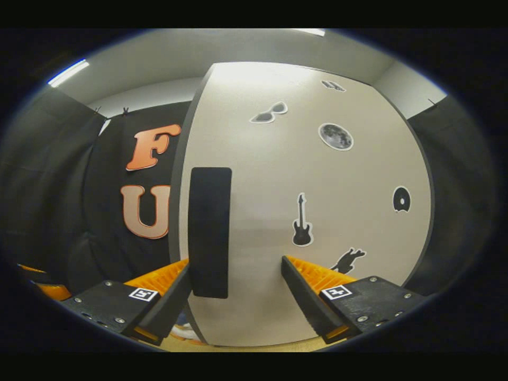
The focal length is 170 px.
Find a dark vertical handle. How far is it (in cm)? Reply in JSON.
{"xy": [210, 232], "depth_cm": 11.8}
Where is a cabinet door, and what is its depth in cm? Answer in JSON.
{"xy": [300, 211], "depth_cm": 15.7}
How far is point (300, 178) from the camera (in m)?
0.163
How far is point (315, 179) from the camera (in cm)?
16.3
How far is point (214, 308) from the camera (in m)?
0.134
